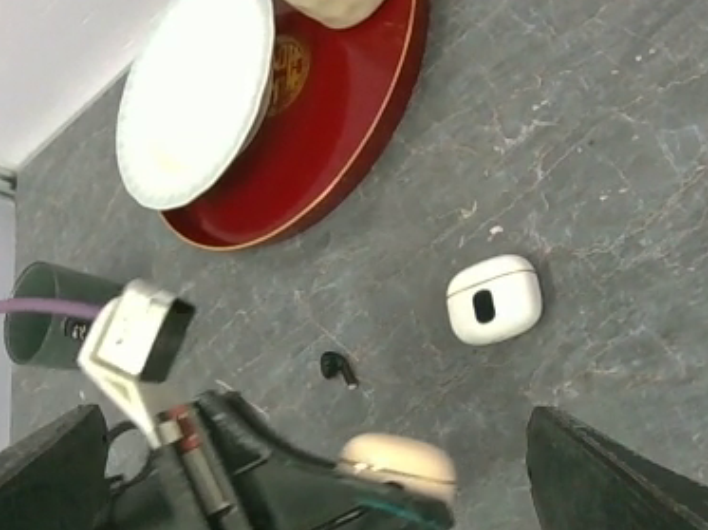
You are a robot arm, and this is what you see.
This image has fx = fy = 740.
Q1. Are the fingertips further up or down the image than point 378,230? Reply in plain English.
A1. The fingertips are further down in the image.

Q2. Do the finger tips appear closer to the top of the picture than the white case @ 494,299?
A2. No.

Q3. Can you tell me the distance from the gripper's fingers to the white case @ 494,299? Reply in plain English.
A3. From the fingertips, the distance to the white case @ 494,299 comes to 0.269 m.

